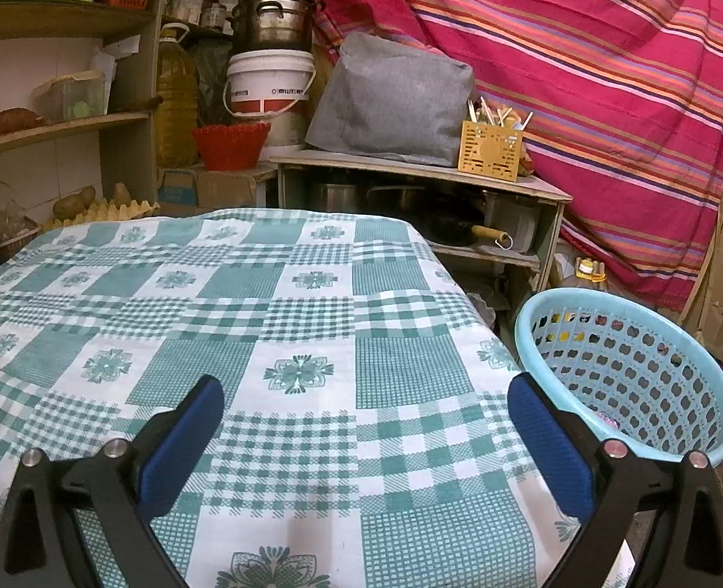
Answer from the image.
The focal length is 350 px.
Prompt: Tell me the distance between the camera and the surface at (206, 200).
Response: 0.811m.

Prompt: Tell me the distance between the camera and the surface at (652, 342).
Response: 0.297m.

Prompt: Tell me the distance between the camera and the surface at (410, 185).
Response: 0.979m.

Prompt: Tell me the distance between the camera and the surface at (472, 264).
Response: 1.146m.

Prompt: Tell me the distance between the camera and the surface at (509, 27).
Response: 0.816m.

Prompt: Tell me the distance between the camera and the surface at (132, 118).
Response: 0.669m.

